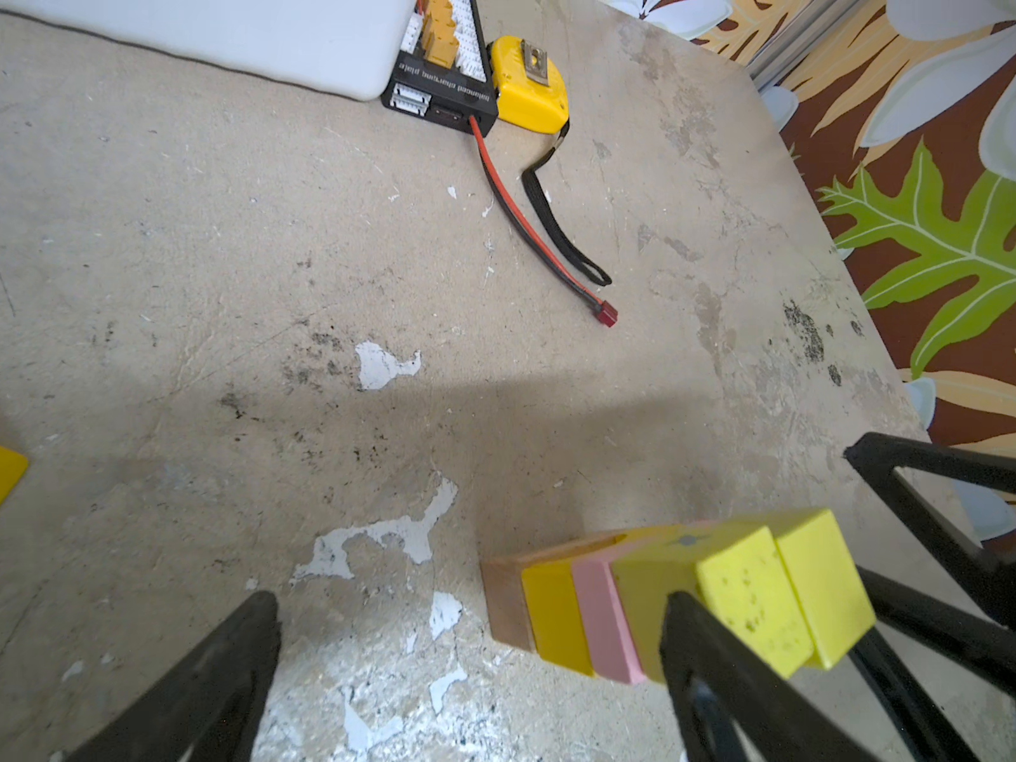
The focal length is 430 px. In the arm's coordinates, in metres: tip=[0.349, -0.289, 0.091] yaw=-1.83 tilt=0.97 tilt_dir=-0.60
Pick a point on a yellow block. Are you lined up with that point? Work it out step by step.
Yellow block: at (818, 562)
Going straight down, the gripper lands at: (374, 609)
Gap right in the image ≈ 0.090 m
Gap up in the image ≈ 0.012 m
Image right, in the arm's axes = (cos(yaw), sin(yaw)) = (cos(-1.83), sin(-1.83)) = (-0.256, -0.967)
Image up, in the arm's axes = (-sin(yaw), cos(yaw)) = (0.967, -0.256)
Move = gap right * image right + gap up * image up = 0.090 * (-0.256, -0.967) + 0.012 * (0.967, -0.256) = (-0.011, -0.090) m
Target = tip + move = (0.349, -0.289) + (-0.011, -0.090) = (0.338, -0.379) m
Distance to move = sqrt((-0.011)^2 + (-0.090)^2) = 0.091 m
Lined up (within 0.02 m)? 0.091 >= 0.02, so no
